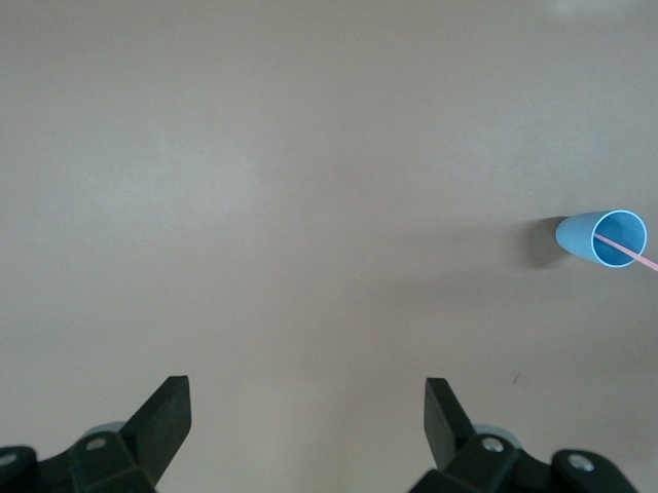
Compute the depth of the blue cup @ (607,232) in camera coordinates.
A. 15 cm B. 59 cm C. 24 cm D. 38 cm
B. 59 cm
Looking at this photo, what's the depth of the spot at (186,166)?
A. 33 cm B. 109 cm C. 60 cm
C. 60 cm
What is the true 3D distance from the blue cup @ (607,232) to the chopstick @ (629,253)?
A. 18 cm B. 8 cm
B. 8 cm
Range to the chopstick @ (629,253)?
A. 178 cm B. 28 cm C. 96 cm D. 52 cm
D. 52 cm
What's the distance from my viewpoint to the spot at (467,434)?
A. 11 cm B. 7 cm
A. 11 cm
